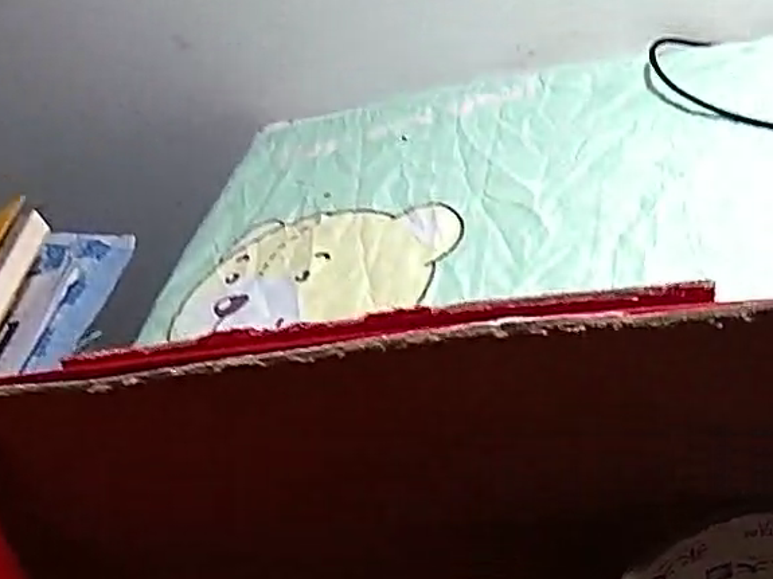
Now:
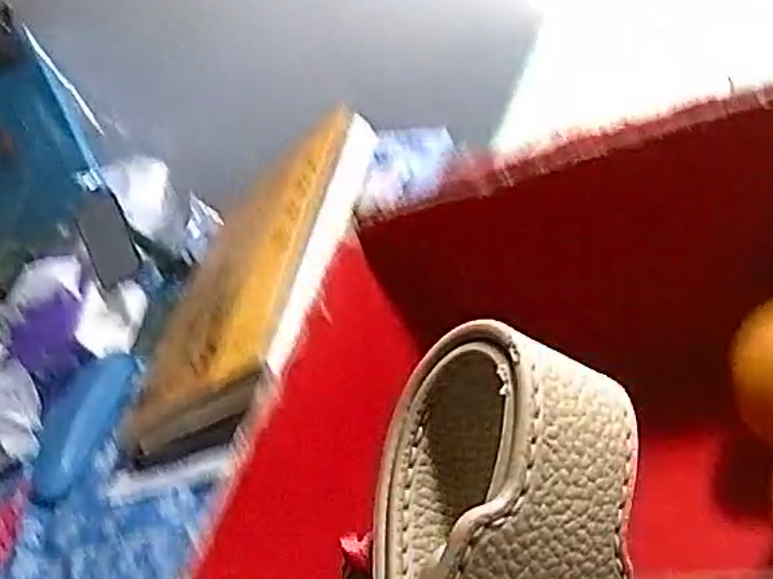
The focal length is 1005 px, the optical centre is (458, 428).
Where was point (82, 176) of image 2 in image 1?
out of view
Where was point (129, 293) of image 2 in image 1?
out of view
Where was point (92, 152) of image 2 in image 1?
out of view
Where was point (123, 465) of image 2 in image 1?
out of view
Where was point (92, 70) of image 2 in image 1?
out of view
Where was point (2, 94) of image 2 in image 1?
out of view
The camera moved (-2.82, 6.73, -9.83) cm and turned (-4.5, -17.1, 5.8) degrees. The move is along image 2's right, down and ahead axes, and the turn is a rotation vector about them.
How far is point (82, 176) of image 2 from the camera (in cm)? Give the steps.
Match in image 1: out of view, so can't triangulate
Depth by eye ≈ 88.2 cm
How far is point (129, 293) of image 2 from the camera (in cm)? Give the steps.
Match in image 1: out of view, so can't triangulate
Depth by eye ≈ 91.0 cm
